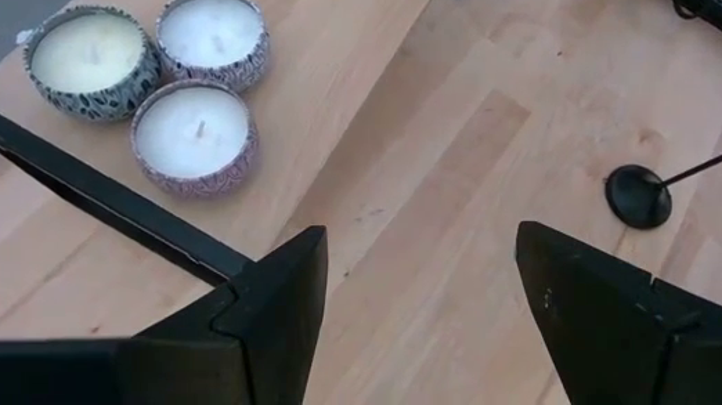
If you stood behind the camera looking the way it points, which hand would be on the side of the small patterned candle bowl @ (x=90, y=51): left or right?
left
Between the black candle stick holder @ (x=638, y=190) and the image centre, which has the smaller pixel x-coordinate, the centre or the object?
the centre
